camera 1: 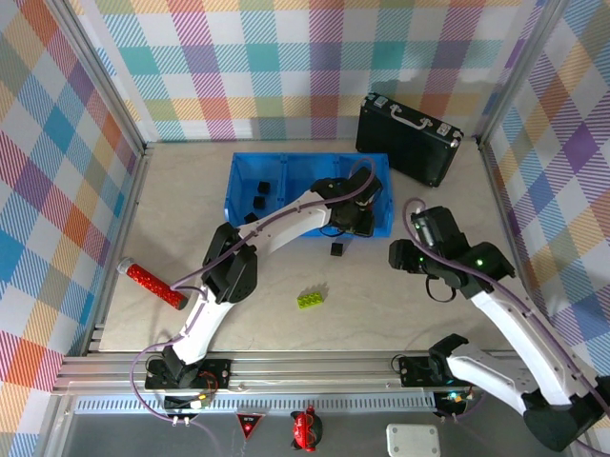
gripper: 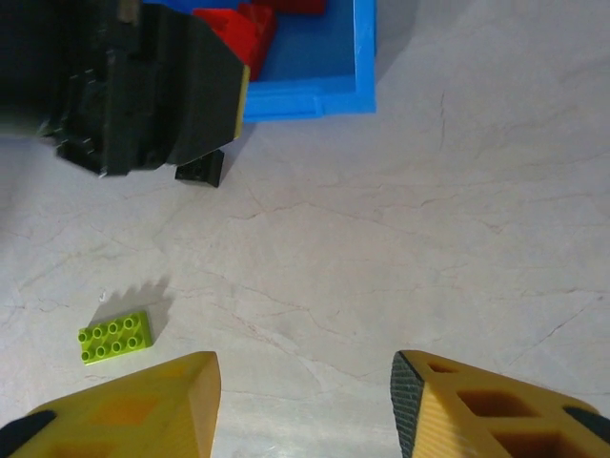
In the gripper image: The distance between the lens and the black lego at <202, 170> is 30.5 cm.
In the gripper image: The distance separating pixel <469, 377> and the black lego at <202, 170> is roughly 26.9 cm.
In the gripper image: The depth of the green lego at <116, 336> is 32.0 cm.
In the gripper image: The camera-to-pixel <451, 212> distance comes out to 27.9 cm.
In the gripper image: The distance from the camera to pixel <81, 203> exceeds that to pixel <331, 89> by 10.1 cm.
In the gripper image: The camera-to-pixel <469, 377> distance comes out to 7.4 cm.
